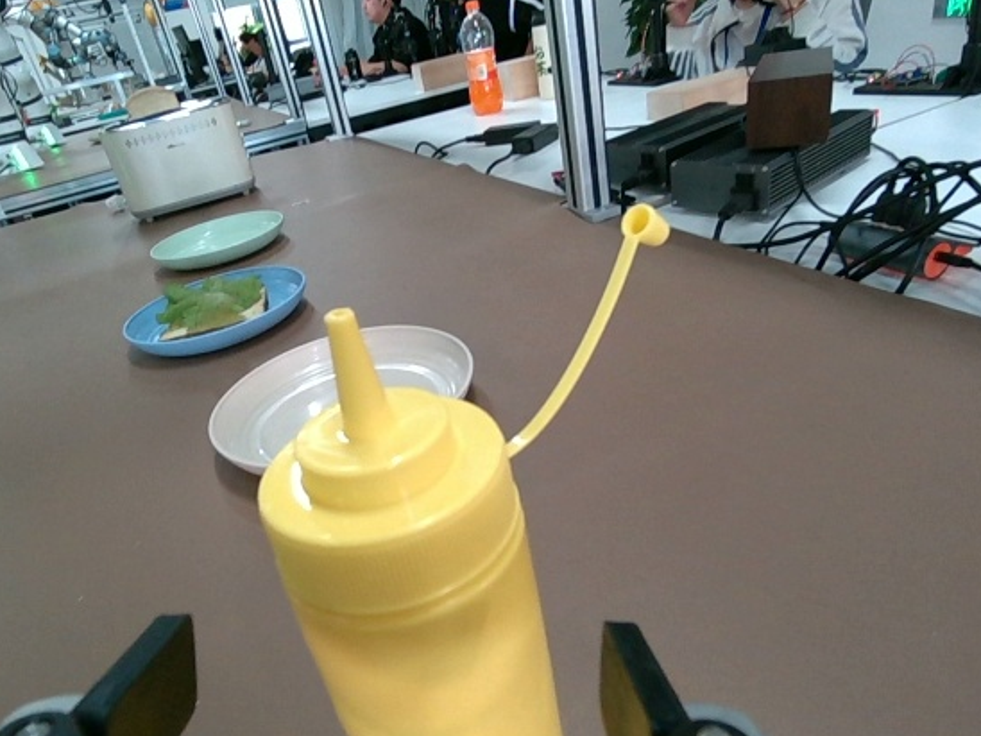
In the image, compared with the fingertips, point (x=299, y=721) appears lower.
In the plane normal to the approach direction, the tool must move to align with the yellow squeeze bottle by 0.1 centimetres to the left and 3.7 centimetres up.
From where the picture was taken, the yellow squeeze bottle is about 14.2 centimetres away.
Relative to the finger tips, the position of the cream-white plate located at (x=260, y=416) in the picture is higher.
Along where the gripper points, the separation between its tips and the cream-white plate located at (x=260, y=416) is 37.0 centimetres.
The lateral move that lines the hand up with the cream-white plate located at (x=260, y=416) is 13.1 centimetres to the left.
